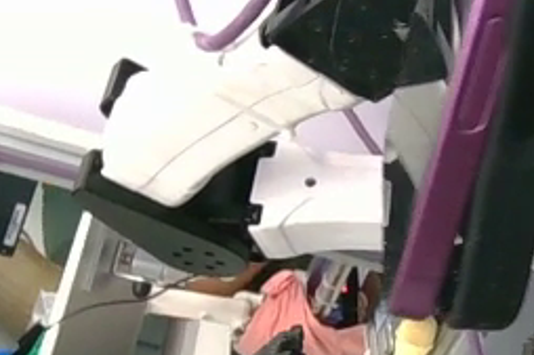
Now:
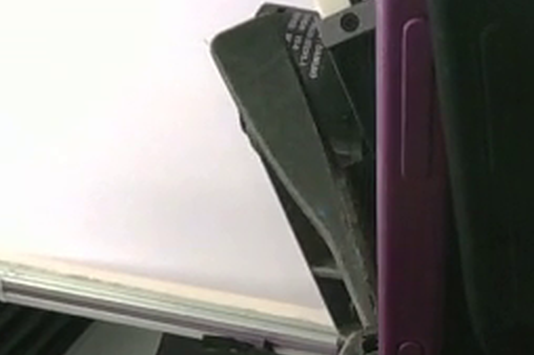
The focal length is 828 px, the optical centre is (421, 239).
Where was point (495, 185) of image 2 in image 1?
moved
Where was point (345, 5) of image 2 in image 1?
out of view
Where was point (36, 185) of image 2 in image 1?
out of view
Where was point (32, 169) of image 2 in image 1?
out of view
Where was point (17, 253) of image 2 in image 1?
out of view
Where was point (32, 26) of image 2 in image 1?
out of view
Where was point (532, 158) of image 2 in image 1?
moved
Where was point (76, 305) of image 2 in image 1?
out of view
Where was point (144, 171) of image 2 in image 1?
out of view
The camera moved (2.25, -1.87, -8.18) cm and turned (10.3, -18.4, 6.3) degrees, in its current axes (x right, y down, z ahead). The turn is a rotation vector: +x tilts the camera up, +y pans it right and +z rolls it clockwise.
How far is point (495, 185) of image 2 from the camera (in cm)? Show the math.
Same point in image 1: it moved, so can't triangulate
Depth by eye ≈ 9.7 cm
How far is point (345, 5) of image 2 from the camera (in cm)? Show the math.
Same point in image 1: out of view, so can't triangulate
Depth by eye ≈ 26.6 cm
